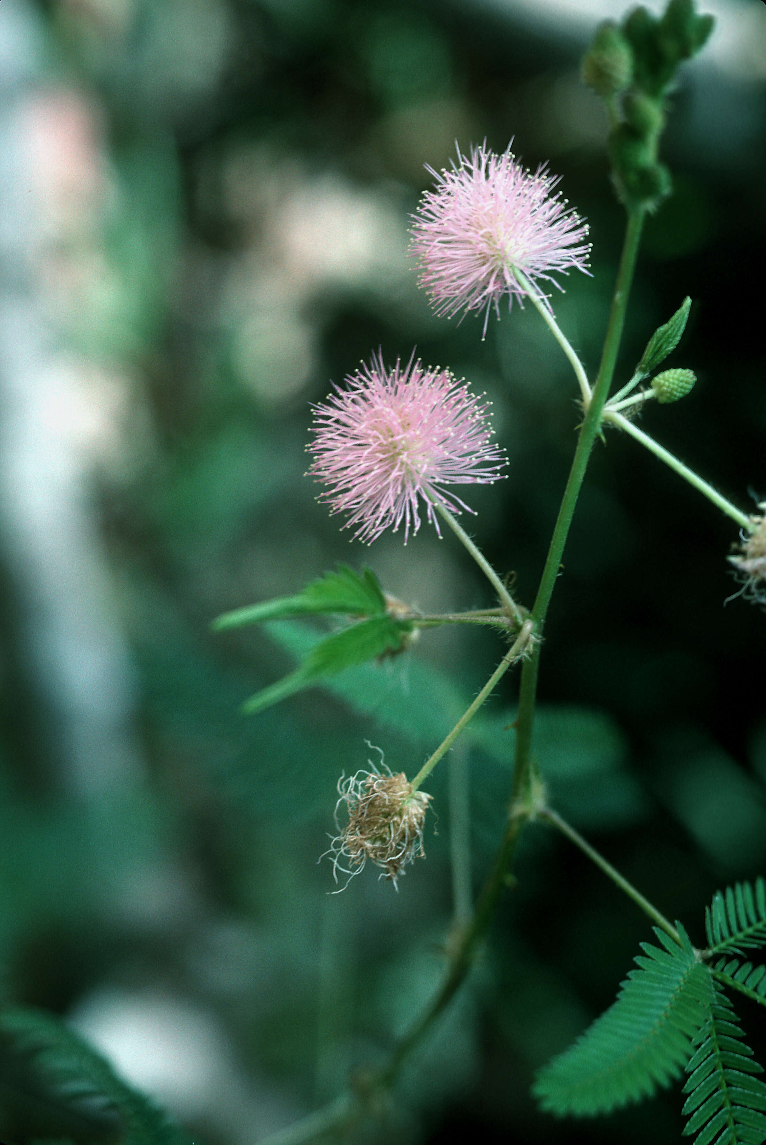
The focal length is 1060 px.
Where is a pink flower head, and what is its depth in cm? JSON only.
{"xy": [400, 446], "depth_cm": 11.1}
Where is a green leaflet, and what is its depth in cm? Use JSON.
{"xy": [632, 1035], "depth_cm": 10.6}
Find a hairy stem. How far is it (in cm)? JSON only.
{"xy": [568, 498], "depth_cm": 10.5}
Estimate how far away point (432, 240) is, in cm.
11.4
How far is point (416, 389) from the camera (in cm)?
11.3
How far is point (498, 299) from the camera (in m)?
0.12
